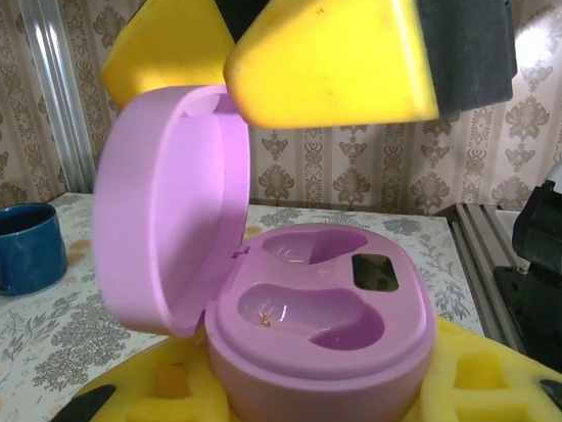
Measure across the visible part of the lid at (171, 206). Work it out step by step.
True size ≈ 3.5 cm
Edges: (167, 333), (175, 87)
Size in the image = sqrt((175 - 167)^2 + (333 - 87)^2) = 246 px
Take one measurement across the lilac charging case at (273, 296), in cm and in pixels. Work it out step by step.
True size ≈ 5.6 cm
Edges: (106, 144), (403, 415)
Size in the image = sqrt((403 - 106)^2 + (415 - 144)^2) = 402 px
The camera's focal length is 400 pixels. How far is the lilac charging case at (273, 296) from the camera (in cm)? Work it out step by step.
Depth = focal length * true size / size in the image = 400 * 5.6 / 402 = 5.6 cm
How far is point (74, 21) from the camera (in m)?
0.69
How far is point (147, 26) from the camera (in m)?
0.14
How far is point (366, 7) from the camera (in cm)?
6.6
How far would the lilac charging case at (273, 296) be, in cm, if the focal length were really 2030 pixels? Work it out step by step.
Depth = focal length * true size / size in the image = 2030 * 5.6 / 402 = 28.3 cm
